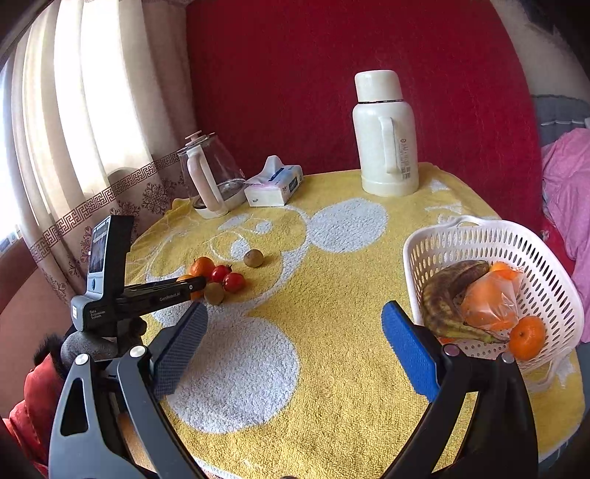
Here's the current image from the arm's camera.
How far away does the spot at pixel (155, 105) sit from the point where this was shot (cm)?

about 72.7 cm

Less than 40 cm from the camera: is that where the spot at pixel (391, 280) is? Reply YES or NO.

YES

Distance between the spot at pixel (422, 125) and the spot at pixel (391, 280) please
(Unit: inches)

about 32.1 in

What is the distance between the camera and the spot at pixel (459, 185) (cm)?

about 37.8 cm

